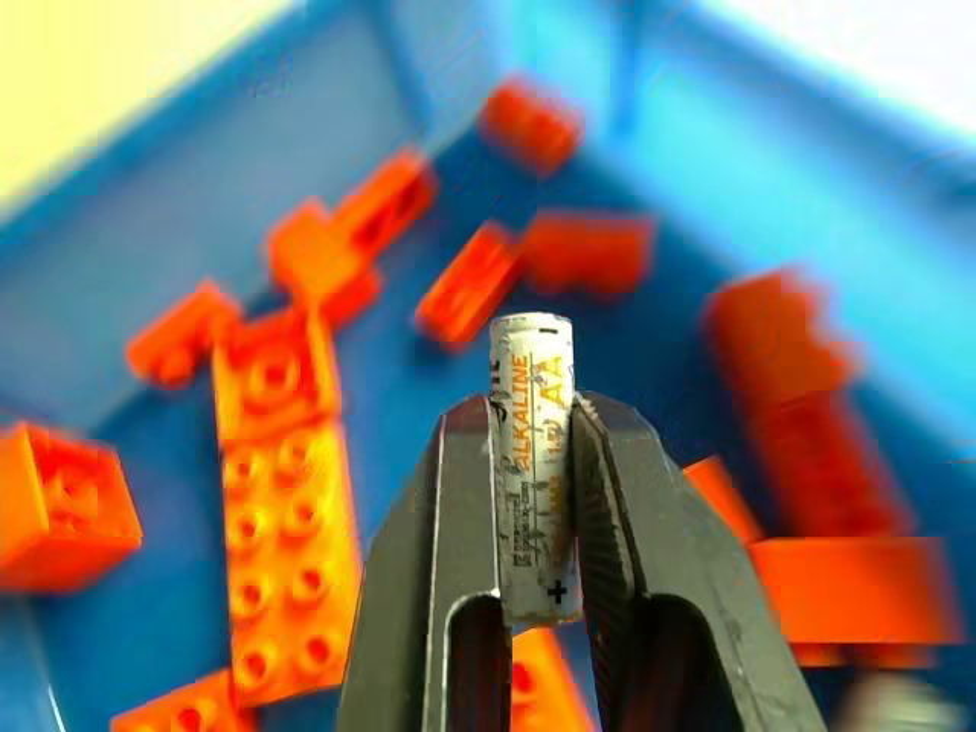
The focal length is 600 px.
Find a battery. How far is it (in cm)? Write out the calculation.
Pixel: (534, 389)
Opposite edges: (530, 313), (538, 624)
Size in pixels = √((538 - 530)² + (624 - 313)²) = 311 px
Physical size ≈ 4.6 cm
Distance from the camera = focal length · physical size / size in pixels = 600 · 4.6 / 311 = 8.9 cm
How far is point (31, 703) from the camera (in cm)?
14.8
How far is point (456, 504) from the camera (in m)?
0.069
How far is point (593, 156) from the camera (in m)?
0.174
